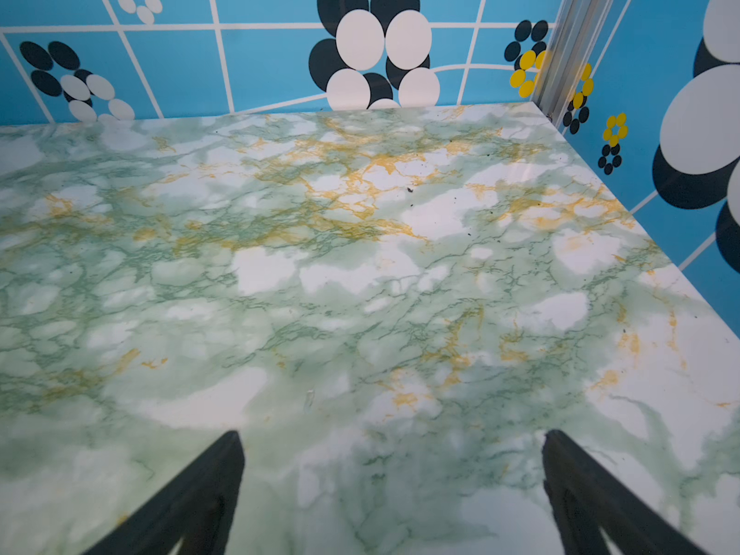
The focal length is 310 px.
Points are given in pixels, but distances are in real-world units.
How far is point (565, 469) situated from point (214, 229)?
0.259m

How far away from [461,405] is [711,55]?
0.335m

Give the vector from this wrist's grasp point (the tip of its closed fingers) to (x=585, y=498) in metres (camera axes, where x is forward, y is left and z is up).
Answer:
(-0.026, -0.045, 0.001)

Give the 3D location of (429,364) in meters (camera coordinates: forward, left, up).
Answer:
(0.185, -0.037, -0.048)

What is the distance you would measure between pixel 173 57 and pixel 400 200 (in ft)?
1.021

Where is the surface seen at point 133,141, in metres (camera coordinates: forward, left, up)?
(0.332, 0.245, 0.132)

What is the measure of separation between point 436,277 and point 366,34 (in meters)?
0.298

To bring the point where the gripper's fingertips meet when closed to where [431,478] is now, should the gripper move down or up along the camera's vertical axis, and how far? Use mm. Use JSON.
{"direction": "down", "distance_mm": 43}

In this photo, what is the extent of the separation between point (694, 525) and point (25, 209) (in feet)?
1.565

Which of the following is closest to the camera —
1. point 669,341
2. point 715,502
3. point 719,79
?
point 715,502

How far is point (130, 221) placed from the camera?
0.259 m

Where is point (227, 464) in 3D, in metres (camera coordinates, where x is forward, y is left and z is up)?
(0.102, 0.045, -0.055)

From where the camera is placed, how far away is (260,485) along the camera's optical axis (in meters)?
0.151

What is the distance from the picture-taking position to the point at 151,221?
259 millimetres

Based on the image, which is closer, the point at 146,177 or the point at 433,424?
the point at 433,424

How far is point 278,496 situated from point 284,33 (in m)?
0.407

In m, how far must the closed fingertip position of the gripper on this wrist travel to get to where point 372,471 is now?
0.070

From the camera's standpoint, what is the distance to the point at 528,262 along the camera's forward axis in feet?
0.759

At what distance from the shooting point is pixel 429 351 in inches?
7.45

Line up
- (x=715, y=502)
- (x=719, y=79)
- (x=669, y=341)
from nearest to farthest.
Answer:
(x=715, y=502), (x=669, y=341), (x=719, y=79)

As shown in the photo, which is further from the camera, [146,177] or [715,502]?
[146,177]

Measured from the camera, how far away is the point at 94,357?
0.190 m

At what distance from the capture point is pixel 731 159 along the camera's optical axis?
23.0 cm

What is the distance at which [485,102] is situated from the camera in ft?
1.373

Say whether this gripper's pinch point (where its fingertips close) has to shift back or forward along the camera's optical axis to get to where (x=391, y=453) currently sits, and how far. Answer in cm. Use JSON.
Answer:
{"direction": "forward", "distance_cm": 6.2}

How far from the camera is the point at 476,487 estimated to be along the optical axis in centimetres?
14.8

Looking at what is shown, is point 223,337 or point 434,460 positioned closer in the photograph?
point 434,460
